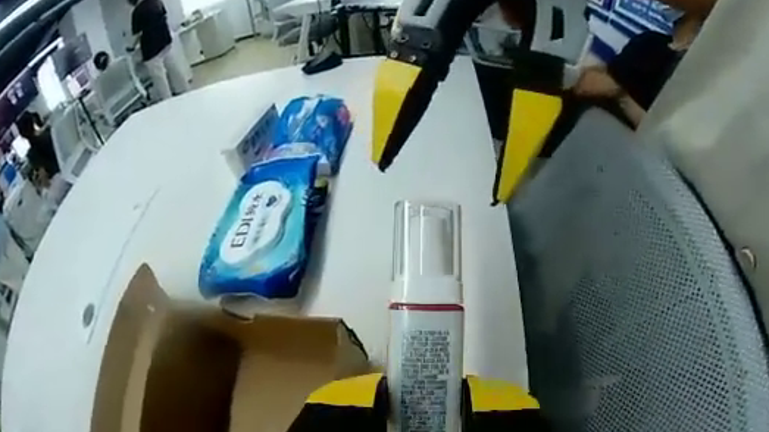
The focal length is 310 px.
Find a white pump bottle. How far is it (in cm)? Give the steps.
Location: (425, 343)
Opposite edges: (387, 346), (462, 348)
Apparent size = √((462 − 387)² + (348 − 346)²) = 75 px
Real size ≈ 2.6 cm
Depth = focal length × real size ÷ apparent size = 310 × 2.6 ÷ 75 = 10.7 cm
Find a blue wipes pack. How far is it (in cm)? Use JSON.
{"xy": [265, 231], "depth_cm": 27.7}
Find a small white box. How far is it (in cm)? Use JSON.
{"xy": [249, 138], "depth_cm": 36.2}
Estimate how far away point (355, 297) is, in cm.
28.3
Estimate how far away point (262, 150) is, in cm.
39.6
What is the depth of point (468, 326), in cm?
26.5
